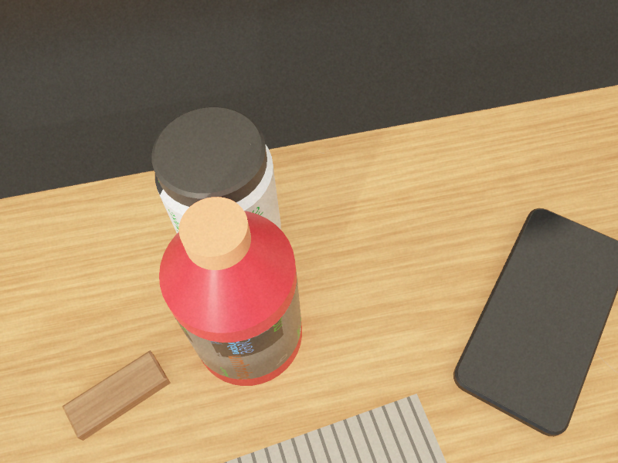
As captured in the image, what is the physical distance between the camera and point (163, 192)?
0.34m

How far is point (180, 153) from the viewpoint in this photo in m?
0.33

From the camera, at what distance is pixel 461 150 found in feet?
1.45

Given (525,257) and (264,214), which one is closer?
(264,214)

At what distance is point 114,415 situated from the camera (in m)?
0.34

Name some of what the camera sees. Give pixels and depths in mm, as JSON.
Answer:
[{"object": "block", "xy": [115, 395], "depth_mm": 346}, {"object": "phone", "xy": [542, 322], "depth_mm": 365}]

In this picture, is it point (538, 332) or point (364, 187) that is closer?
point (538, 332)

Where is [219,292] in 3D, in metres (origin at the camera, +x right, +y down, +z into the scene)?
(-0.040, 0.028, 0.267)

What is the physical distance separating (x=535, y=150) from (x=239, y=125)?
0.23 meters

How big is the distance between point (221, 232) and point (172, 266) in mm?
41

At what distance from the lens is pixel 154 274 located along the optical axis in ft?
1.30

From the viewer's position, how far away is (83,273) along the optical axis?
399mm

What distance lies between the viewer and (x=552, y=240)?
0.39 meters

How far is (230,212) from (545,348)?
0.22 m

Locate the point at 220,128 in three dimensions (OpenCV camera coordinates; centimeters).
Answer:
(-5.0, -5.9, 33.5)

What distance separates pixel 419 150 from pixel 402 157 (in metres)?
0.01

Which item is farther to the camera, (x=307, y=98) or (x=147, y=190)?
(x=307, y=98)

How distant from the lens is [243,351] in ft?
0.99
